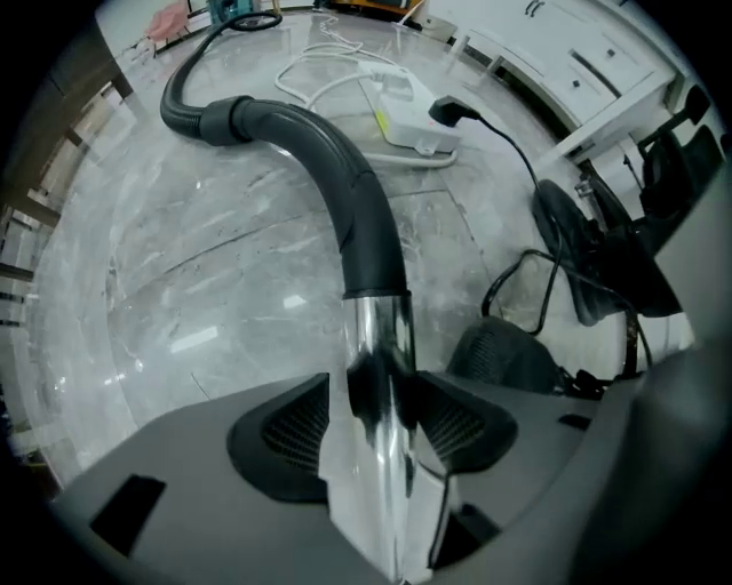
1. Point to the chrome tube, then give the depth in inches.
(376, 376), 3 inches
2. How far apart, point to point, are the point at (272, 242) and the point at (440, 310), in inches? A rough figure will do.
Roughly 5 inches.
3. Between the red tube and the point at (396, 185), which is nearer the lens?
Not found.
